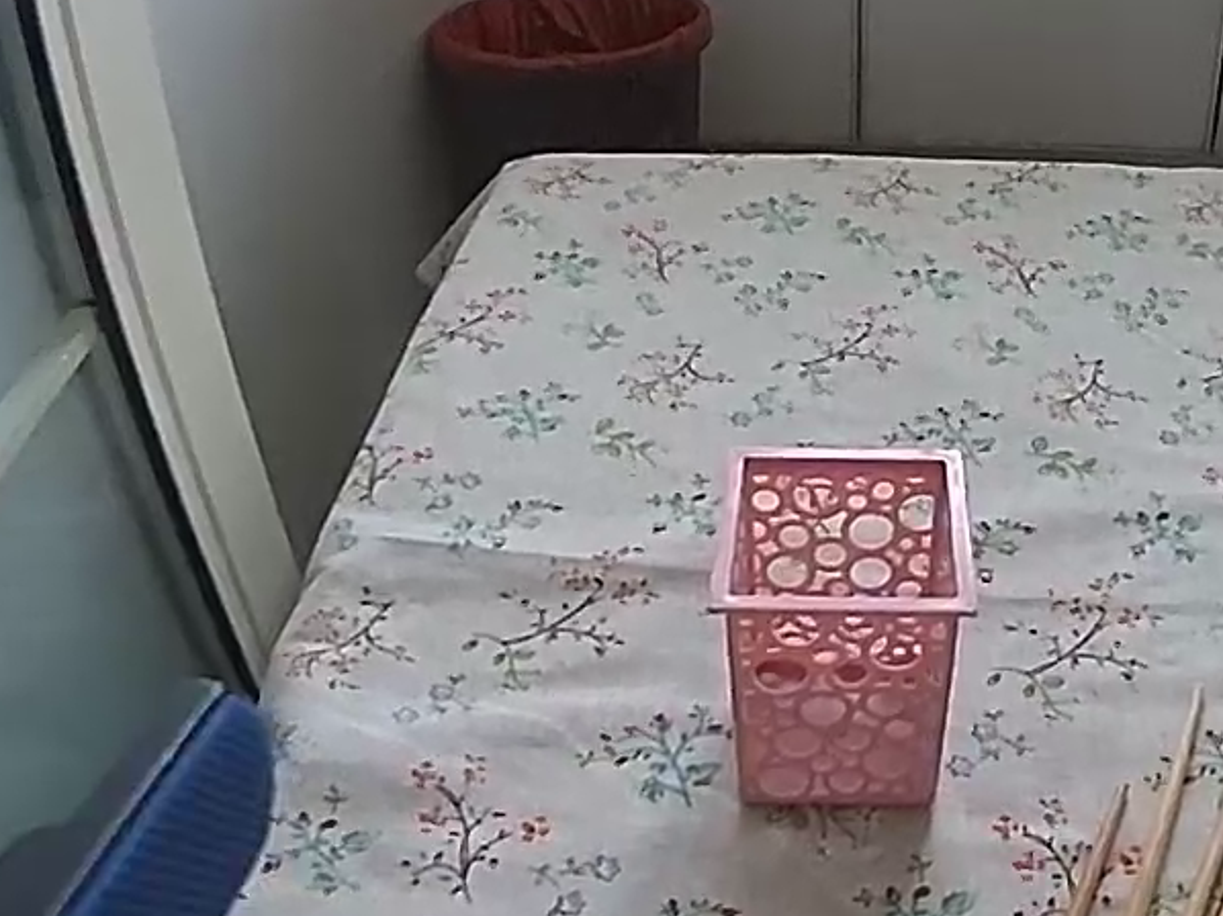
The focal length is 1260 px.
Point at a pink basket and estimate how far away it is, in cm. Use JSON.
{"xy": [831, 608], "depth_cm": 35.0}
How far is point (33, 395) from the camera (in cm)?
38.8
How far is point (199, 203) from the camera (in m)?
0.714
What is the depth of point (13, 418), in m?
0.377
